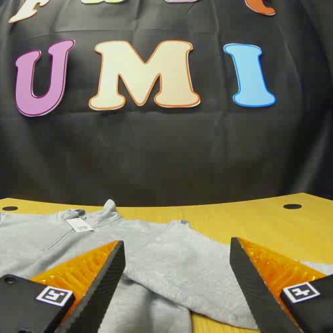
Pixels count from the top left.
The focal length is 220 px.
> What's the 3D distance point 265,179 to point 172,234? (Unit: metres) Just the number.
0.442
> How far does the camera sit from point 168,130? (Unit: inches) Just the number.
25.7
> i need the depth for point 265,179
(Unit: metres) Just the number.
0.670
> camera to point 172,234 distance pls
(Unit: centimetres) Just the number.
38.4
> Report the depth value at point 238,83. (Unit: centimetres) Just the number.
65.6
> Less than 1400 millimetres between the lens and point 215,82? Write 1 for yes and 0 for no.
1
